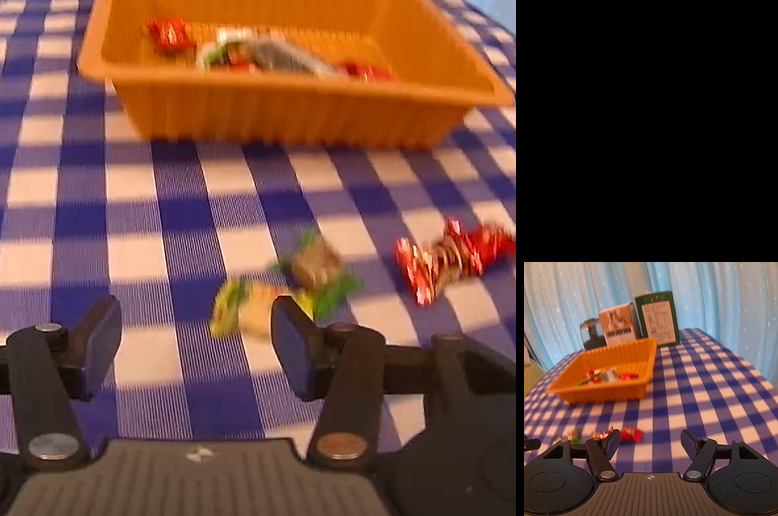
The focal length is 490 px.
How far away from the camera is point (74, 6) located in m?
0.408

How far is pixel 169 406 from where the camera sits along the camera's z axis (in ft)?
0.623

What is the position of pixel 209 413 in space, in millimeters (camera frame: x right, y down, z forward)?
(-18, 63, 191)

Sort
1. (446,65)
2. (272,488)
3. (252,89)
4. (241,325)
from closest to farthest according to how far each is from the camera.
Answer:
(272,488) → (241,325) → (252,89) → (446,65)

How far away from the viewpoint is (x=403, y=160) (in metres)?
0.320

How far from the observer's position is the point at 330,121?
0.293 metres

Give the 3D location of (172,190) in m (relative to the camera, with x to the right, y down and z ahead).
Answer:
(-0.048, -0.037, 0.268)

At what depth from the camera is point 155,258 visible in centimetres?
23.8

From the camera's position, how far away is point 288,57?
338 millimetres

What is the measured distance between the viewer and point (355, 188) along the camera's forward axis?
0.294 metres

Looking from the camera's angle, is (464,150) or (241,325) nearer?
(241,325)

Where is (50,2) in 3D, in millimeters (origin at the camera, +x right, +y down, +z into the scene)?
(-204, -251, 409)

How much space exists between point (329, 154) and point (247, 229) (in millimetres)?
89

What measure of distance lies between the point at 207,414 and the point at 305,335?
96 millimetres

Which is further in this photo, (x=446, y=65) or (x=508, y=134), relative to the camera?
(x=508, y=134)

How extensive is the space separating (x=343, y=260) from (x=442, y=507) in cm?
20.6

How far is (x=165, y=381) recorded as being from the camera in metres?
0.197

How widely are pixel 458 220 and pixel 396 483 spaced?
0.852 feet

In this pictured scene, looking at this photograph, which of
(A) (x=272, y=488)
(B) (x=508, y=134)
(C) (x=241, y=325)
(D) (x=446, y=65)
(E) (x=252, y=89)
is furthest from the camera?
(B) (x=508, y=134)

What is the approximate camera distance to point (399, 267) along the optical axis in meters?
0.257

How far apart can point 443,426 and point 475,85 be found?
303mm

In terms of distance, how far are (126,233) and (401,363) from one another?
0.179 meters
